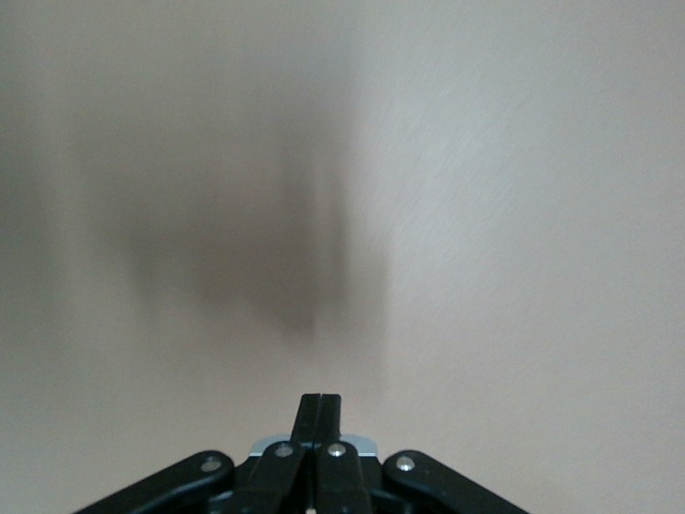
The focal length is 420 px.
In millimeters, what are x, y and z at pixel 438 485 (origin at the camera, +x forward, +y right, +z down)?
(101, 23, 55)

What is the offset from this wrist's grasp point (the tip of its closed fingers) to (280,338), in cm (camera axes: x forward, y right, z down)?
(1.6, -1.8, -2.9)

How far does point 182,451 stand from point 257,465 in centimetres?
10.7

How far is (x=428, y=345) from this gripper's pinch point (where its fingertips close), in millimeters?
54

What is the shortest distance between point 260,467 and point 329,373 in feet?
0.244

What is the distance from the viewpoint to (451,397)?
0.597 feet

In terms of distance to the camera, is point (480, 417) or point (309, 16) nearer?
point (309, 16)

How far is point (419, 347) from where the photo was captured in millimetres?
177

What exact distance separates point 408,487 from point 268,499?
35 mm

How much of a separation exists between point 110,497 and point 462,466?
0.150m

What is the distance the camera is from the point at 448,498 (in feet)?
0.315

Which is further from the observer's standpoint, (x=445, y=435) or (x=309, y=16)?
(x=445, y=435)

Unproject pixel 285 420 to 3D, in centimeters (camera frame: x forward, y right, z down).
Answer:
(18.9, -2.8, 7.2)

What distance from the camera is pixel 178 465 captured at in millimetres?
111

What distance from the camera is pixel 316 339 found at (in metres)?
0.179

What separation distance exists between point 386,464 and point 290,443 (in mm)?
29

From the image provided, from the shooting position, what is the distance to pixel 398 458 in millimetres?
109

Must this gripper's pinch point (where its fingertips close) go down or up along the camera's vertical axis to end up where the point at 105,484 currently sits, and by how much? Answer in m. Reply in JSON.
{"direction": "down", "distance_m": 0.048}

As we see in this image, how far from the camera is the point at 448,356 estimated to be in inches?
6.98

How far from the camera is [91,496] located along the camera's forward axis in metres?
0.207

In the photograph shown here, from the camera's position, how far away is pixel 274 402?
187 millimetres

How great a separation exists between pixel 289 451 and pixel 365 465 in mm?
22

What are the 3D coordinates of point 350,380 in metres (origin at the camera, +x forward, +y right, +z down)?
(0.182, 0.002, 0.052)
